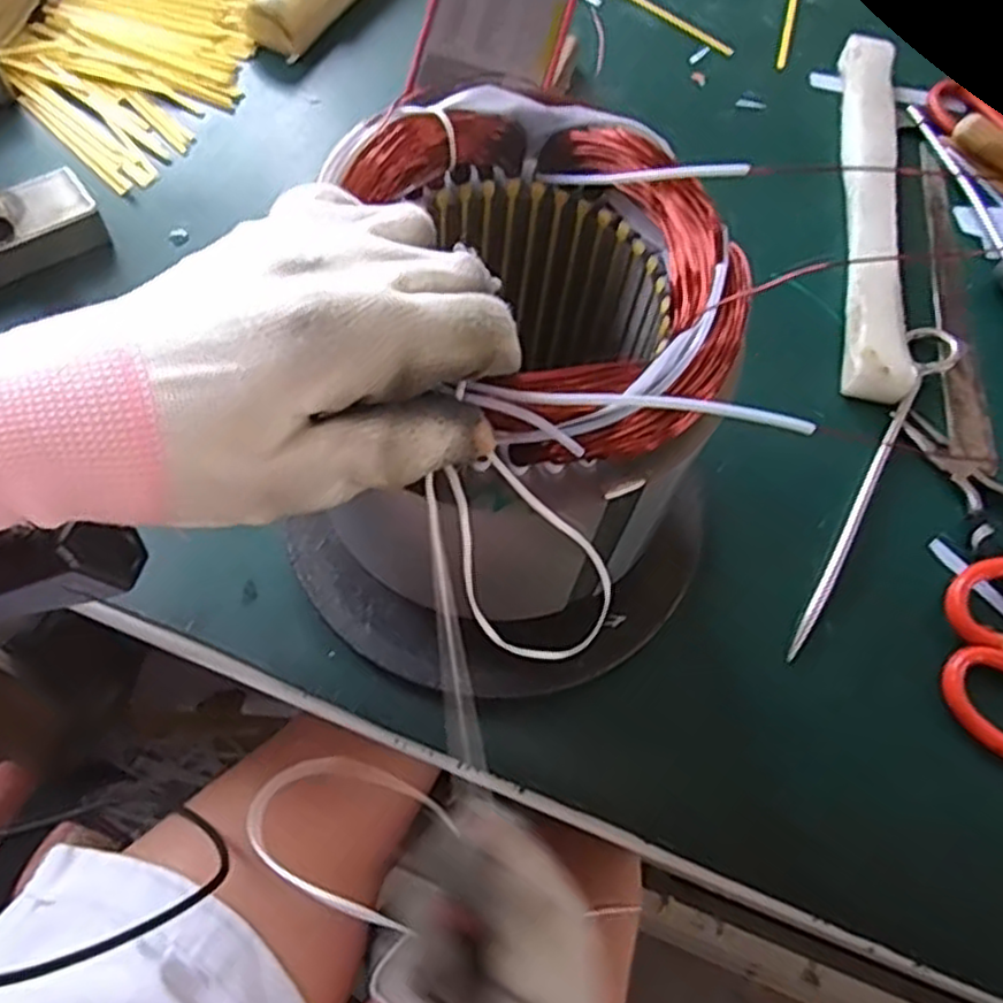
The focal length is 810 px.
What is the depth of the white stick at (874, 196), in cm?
50.0
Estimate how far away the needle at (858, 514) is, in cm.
41.6
